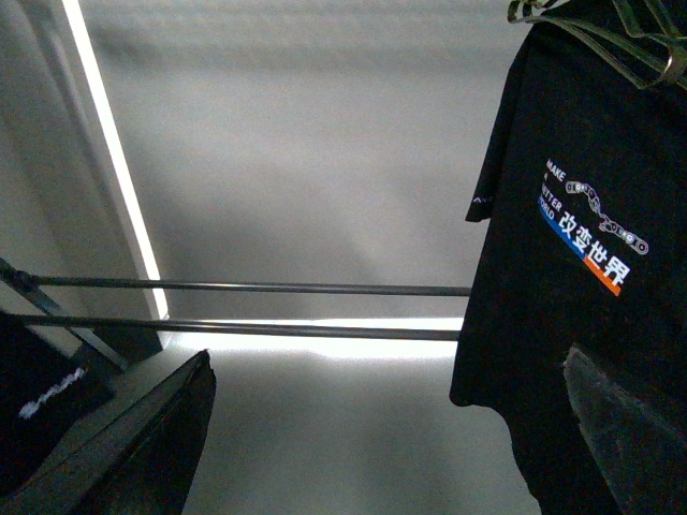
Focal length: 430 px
estimated 3D distance, point (630, 396) to point (145, 411) - 90 mm
est. distance point (156, 464) to point (9, 266) - 1422 mm
point (9, 266) to point (145, 411) depth separation - 1100 mm
point (151, 466) / point (525, 73) distance - 685 mm
point (156, 464) depth - 75 mm
point (630, 396) range from camera - 79 mm
point (525, 73) distance from viewpoint - 610 mm
point (151, 466) camera distance - 74 mm
